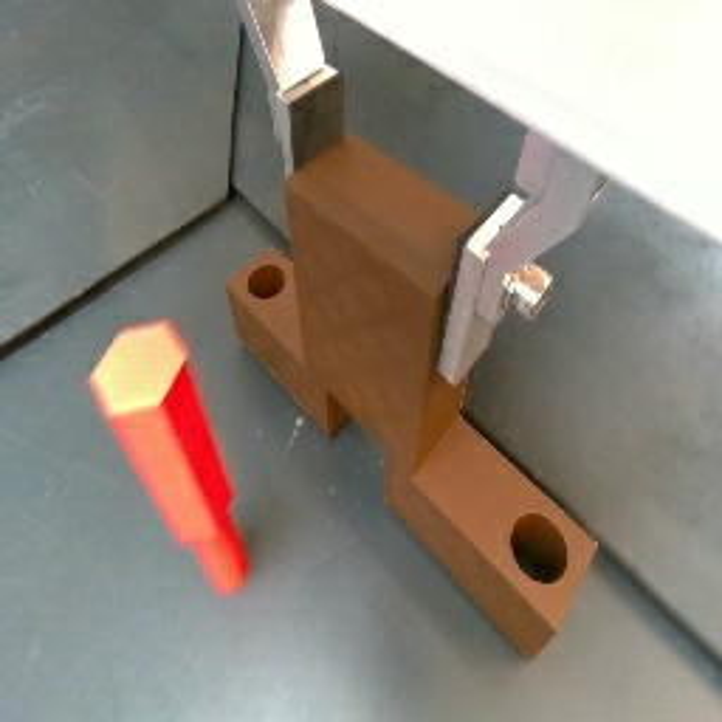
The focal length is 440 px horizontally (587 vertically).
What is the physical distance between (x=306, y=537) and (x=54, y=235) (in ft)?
0.641

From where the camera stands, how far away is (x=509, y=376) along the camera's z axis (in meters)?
0.201

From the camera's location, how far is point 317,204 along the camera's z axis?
14.5 centimetres

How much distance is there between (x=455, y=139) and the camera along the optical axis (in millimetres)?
221

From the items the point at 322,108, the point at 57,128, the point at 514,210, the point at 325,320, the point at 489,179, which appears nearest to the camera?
the point at 514,210

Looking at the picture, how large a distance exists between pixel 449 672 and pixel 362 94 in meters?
0.223

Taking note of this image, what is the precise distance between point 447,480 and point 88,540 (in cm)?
15.5

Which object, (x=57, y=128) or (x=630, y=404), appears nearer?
(x=630, y=404)

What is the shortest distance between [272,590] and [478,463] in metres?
0.094

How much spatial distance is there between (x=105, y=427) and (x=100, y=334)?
52 millimetres

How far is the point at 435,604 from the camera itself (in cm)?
17.7

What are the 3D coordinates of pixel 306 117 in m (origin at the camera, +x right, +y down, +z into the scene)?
(-0.016, -0.062, 0.147)

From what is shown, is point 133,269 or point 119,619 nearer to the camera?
point 119,619

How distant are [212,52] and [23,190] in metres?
0.134

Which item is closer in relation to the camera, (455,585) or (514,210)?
(514,210)

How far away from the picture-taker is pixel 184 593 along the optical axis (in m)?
0.180

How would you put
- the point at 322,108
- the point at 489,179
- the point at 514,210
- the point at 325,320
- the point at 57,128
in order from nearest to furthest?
the point at 514,210 < the point at 322,108 < the point at 325,320 < the point at 489,179 < the point at 57,128

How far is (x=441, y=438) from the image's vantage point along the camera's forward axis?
0.624 ft

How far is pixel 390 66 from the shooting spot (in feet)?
0.795

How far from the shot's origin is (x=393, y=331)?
14.3 centimetres

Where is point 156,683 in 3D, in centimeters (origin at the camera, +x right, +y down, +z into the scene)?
(-7.3, 9.0, 16.4)

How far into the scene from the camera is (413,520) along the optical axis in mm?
193

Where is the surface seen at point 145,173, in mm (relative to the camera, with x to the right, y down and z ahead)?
(-130, -90, 274)
